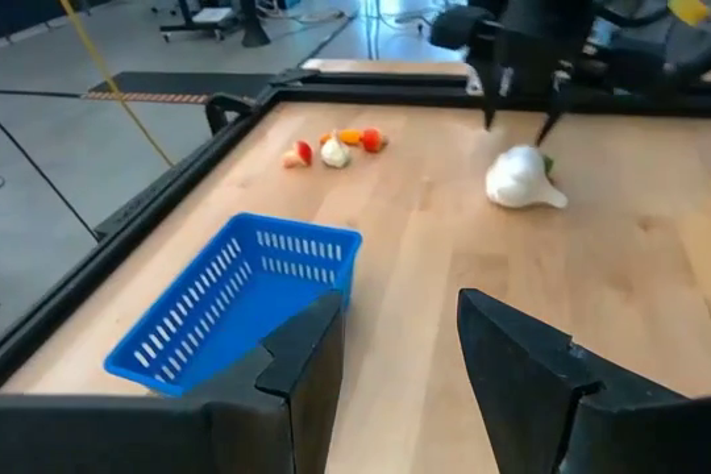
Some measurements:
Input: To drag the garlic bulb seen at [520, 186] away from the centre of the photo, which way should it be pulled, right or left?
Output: right
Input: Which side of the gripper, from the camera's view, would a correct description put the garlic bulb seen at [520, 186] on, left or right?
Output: right
